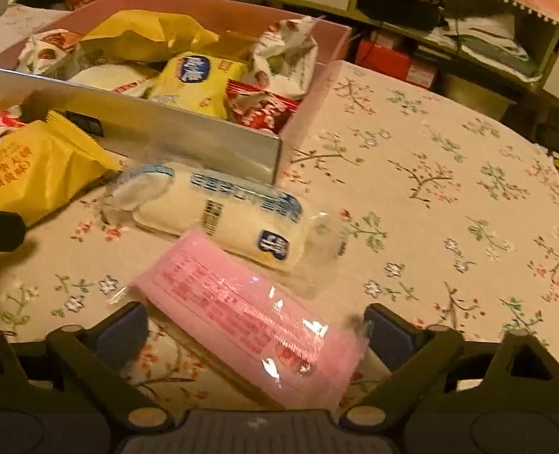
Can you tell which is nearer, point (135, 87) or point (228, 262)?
point (228, 262)

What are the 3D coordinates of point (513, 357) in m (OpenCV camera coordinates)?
(0.058, 0.032, 0.073)

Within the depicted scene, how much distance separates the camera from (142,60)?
0.24 meters

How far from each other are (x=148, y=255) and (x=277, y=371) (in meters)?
0.09

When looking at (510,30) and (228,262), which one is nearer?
(228,262)

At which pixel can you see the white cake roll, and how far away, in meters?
(219,215), 0.173 meters

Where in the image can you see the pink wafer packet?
(254,322)

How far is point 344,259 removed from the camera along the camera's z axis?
189mm

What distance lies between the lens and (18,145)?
6.15 inches

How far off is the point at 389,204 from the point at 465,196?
0.222 ft

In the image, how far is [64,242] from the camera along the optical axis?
16.8 cm

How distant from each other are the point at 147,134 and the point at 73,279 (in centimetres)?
8.8

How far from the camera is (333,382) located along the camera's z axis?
0.13 metres

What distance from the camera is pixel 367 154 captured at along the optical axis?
0.25 metres

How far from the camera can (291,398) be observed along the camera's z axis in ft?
0.39

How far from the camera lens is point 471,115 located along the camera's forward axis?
32.3 centimetres

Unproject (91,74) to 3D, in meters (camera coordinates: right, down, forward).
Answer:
(-0.131, -0.107, 0.220)

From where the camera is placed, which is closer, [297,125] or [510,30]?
[297,125]

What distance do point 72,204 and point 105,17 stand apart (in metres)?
0.26
